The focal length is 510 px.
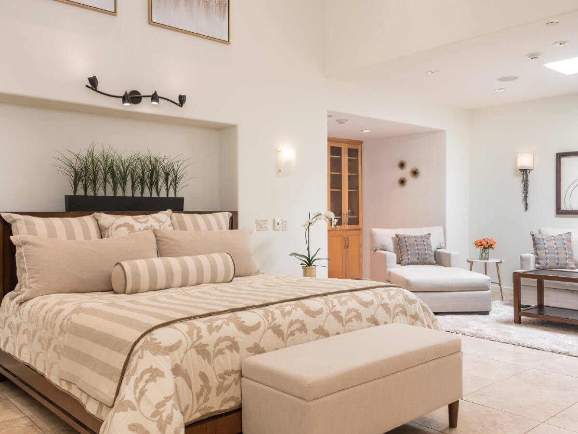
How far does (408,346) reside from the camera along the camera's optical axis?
229 cm

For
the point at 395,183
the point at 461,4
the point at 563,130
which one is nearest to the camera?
the point at 461,4

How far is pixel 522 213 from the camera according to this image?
21.1ft

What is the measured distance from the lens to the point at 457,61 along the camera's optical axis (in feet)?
15.1

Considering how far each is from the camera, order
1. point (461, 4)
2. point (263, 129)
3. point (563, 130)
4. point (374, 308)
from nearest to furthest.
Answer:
point (374, 308) → point (461, 4) → point (263, 129) → point (563, 130)

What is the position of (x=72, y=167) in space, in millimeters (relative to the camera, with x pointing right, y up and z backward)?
(-1625, 375, -3817)

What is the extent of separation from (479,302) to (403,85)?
2438 millimetres

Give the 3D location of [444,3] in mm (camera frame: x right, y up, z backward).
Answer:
(1278, 1753, -4153)

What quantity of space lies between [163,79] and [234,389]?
9.13 ft

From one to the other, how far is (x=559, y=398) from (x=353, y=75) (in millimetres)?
3511

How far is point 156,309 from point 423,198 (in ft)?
17.0

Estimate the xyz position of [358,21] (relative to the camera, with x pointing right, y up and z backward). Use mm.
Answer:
(671, 1895, -4908)

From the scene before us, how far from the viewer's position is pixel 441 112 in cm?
655

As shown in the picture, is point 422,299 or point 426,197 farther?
point 426,197

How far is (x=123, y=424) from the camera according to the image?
5.69ft

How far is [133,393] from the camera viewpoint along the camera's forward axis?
70.8 inches

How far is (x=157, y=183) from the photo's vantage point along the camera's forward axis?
413 centimetres

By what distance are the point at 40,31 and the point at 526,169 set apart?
5.49m

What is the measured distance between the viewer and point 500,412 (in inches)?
106

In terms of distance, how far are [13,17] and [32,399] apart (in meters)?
2.42

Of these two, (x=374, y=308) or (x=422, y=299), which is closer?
(x=374, y=308)

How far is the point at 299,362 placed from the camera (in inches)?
80.2
